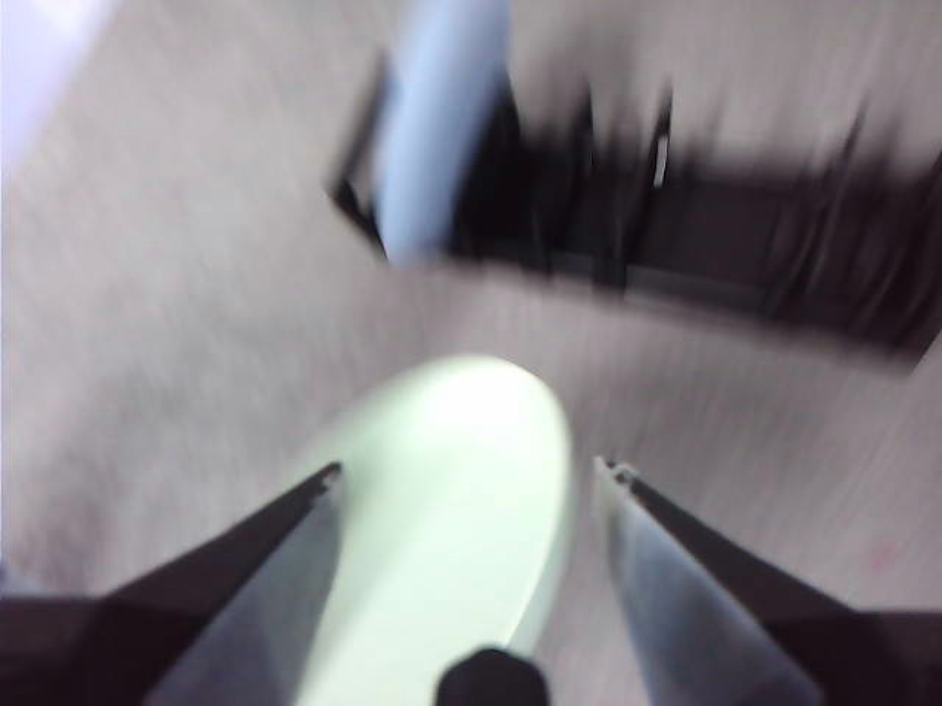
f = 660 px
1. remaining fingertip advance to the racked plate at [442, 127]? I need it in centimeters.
~27.3 cm
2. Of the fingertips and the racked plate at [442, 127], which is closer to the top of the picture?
The racked plate at [442, 127]
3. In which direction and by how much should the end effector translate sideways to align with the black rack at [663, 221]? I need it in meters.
0.129 m to the right
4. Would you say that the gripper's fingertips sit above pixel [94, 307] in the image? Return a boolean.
False
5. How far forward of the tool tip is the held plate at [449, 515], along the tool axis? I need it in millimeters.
~132 mm
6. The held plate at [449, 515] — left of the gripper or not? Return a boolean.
True
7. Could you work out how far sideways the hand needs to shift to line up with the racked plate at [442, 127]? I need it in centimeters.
2.2 cm to the left
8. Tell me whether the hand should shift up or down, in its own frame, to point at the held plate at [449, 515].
Down
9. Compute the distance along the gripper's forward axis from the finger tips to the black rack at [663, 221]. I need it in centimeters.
~35.9 cm
